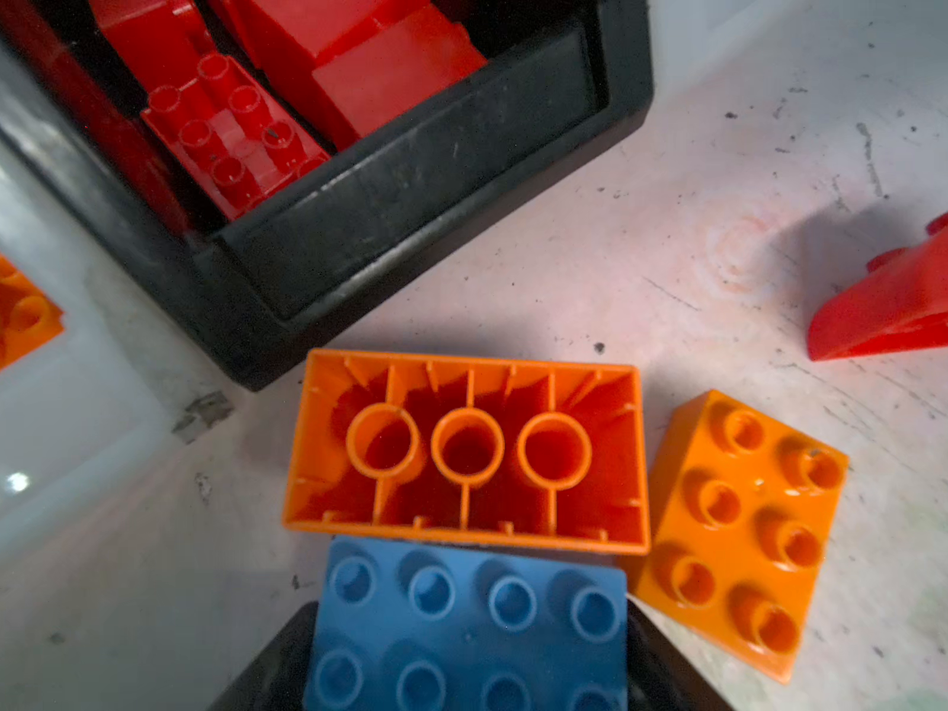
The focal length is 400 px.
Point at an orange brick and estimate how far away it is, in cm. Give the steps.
Pixel: (745, 482)
Opposite edges: (701, 634), (771, 418)
Size in pixels = √((771 - 701)² + (634 - 418)²) = 227 px
True size ≈ 4.5 cm
Distance from the camera = focal length · true size / size in pixels = 400 · 4.5 / 227 = 7.9 cm
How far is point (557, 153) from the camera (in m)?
0.096
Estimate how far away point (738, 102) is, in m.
0.138
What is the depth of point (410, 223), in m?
0.090
